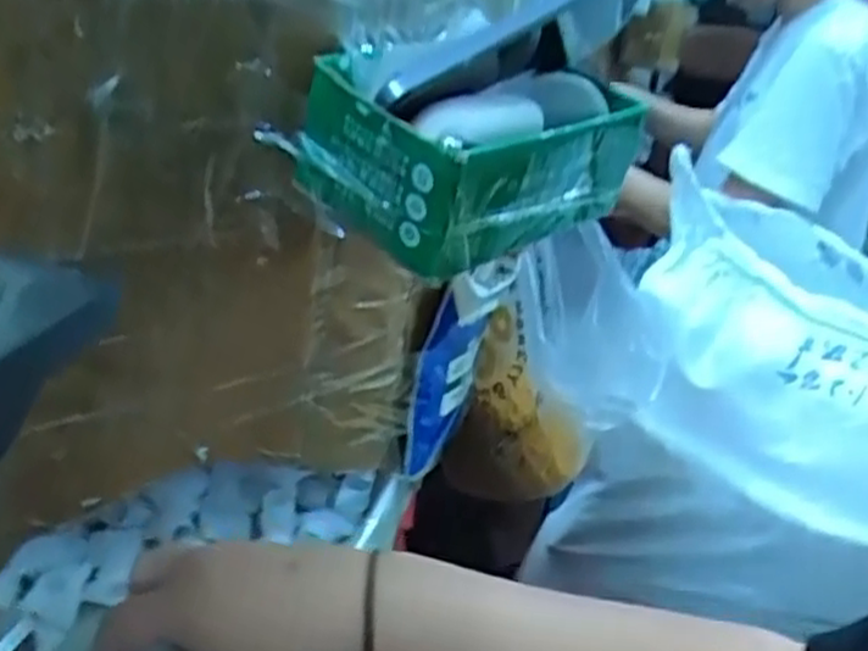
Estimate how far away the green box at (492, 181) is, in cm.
42.1
